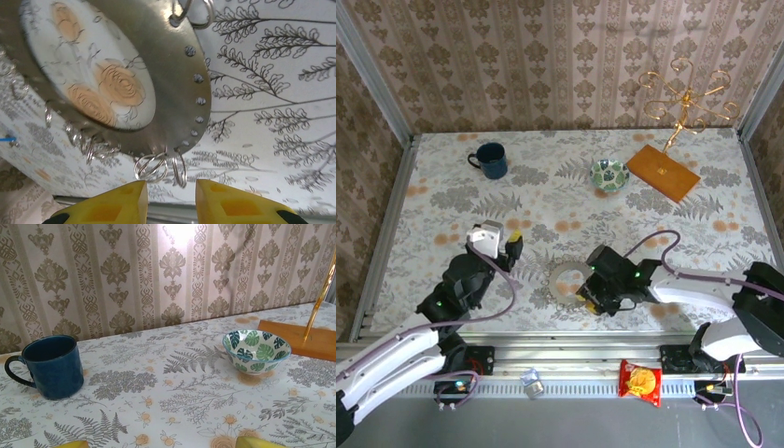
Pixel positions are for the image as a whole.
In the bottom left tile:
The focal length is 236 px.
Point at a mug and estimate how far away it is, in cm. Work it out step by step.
Pixel: (53, 366)
Endpoints: (11, 377), (80, 362)
Size in pixels = sqrt((80 - 11)^2 + (377 - 362)^2) = 71 px
Physical size ≈ 11.9 cm
Depth = focal length * physical size / size in pixels = 236 * 11.9 / 71 = 39.6 cm
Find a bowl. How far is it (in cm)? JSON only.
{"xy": [256, 350], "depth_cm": 49.2}
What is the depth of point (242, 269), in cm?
64.2
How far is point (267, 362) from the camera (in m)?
0.399
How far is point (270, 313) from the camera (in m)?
0.697
